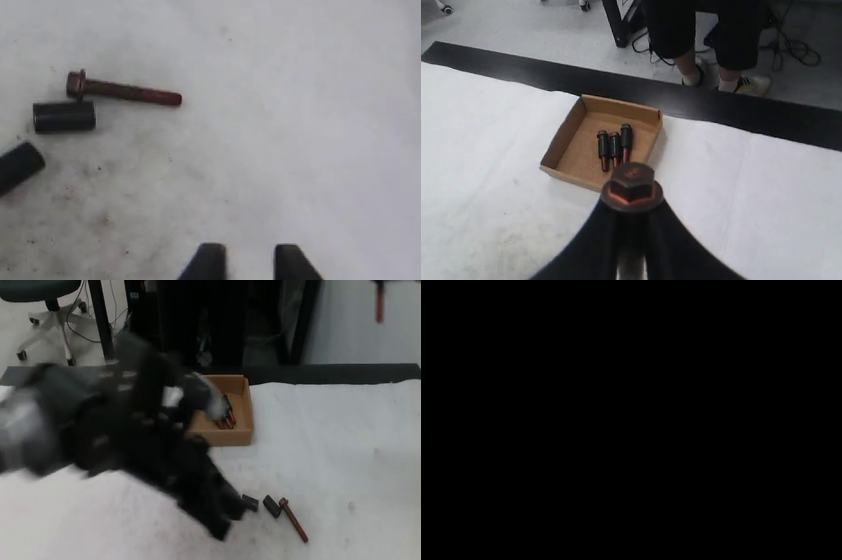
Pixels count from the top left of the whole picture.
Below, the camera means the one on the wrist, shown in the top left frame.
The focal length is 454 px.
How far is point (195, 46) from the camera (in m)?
0.336
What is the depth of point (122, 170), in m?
0.277
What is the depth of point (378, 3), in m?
0.435
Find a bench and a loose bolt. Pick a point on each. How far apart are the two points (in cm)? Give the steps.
Bench: at (313, 59), depth ≈ 37.3 cm
Loose bolt: at (124, 92), depth ≈ 29.0 cm
Offset across the image ≈ 13.9 cm
Depth offset = 37.3 - 29.0 = 8.3 cm
Total distance = √(offset across the image² + depth offset²) = √(13.9² + 8.3²) = 16.2 cm
